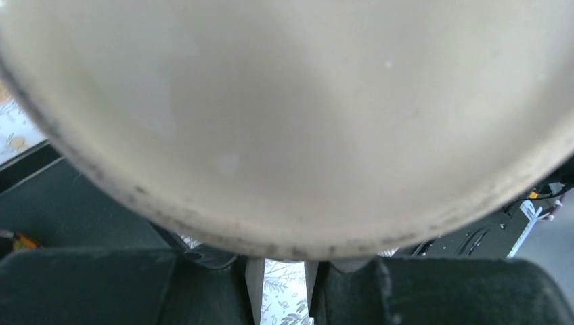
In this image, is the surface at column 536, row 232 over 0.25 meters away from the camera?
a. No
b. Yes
b

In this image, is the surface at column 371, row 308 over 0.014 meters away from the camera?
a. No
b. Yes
b

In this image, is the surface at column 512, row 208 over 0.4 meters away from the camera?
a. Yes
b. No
a

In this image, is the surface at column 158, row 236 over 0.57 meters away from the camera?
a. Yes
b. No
b

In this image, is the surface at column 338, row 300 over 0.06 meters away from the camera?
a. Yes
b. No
b

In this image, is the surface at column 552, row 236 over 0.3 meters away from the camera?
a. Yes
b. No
a

